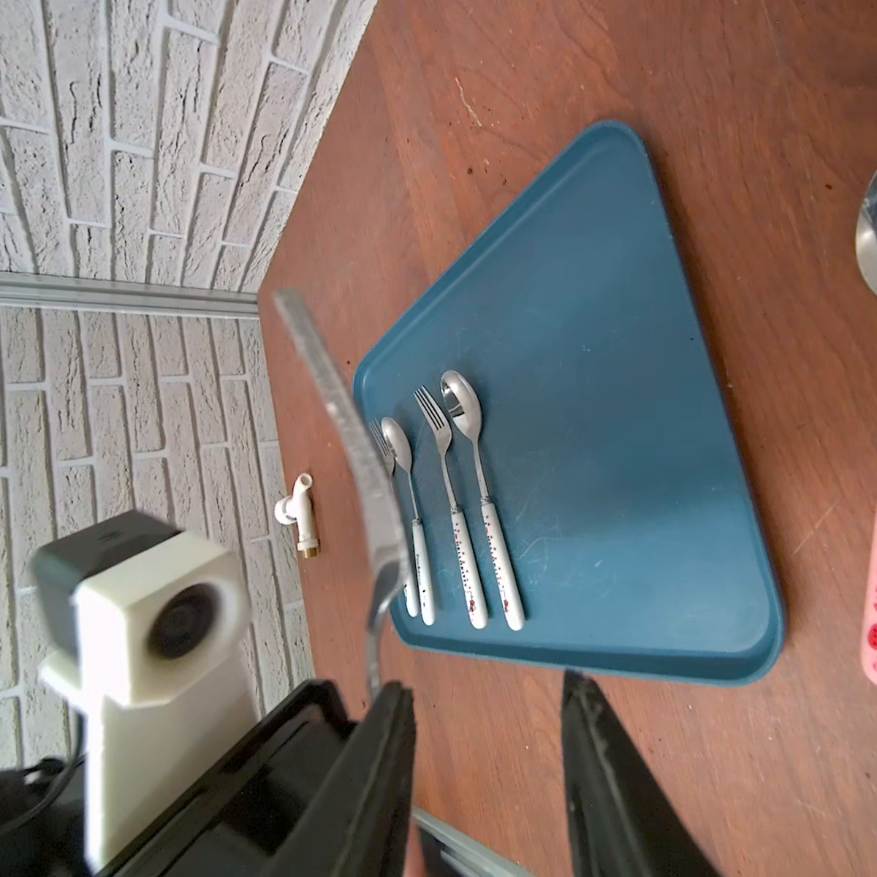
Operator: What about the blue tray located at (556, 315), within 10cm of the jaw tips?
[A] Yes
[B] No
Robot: B
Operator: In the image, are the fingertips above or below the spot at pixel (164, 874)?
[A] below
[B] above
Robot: B
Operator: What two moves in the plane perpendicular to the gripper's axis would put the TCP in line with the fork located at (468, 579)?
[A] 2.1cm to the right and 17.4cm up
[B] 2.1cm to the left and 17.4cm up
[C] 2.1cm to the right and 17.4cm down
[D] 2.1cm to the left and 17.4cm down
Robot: D
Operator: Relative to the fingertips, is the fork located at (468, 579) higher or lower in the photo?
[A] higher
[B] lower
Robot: A
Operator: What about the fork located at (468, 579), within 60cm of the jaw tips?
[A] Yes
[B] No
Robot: A
